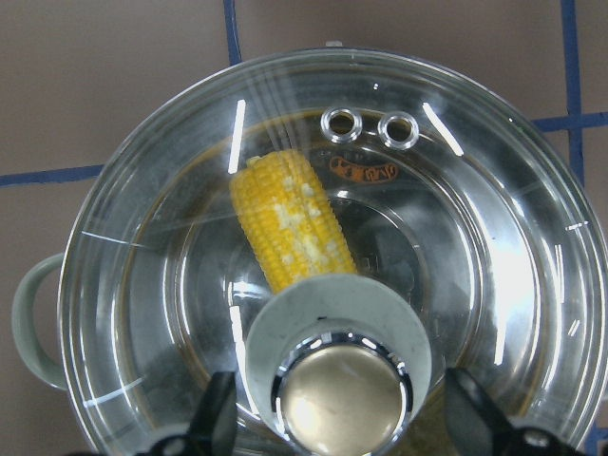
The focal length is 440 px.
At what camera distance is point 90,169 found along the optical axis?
329mm

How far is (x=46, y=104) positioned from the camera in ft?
1.07

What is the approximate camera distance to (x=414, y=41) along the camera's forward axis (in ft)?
1.03

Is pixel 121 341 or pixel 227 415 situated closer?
pixel 227 415

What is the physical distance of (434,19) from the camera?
314 mm

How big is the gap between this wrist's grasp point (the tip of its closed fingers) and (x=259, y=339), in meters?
0.04

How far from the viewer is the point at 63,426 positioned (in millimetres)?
345

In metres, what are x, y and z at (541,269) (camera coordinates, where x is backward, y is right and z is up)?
(-0.215, 0.113, -0.022)

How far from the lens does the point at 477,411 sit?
116 mm

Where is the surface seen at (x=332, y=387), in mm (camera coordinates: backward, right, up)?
(-139, 7, -51)

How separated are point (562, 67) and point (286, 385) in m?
0.30

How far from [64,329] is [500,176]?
0.702 ft

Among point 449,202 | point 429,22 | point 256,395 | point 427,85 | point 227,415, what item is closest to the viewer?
point 227,415

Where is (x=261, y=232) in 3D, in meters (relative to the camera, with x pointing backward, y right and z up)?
(-0.243, -0.027, -0.004)

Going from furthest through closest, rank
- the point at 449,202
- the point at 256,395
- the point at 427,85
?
the point at 449,202 → the point at 427,85 → the point at 256,395

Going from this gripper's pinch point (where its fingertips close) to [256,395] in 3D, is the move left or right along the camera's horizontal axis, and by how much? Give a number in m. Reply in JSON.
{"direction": "left", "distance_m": 0.031}

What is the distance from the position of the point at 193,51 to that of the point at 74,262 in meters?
0.19

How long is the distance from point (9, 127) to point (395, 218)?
29.3 cm

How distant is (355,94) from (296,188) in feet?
0.20

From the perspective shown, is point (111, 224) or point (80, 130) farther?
point (80, 130)

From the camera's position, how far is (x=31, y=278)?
0.21 metres

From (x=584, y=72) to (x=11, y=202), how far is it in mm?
435

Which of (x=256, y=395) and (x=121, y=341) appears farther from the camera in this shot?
(x=121, y=341)

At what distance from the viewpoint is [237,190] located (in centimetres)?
23.9

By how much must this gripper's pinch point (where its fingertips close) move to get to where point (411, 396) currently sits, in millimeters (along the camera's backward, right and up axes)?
(18, 22, 5)

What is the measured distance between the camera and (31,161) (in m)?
0.33

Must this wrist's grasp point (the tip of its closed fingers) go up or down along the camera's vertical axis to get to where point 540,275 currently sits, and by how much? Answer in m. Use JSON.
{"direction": "up", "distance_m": 0.035}
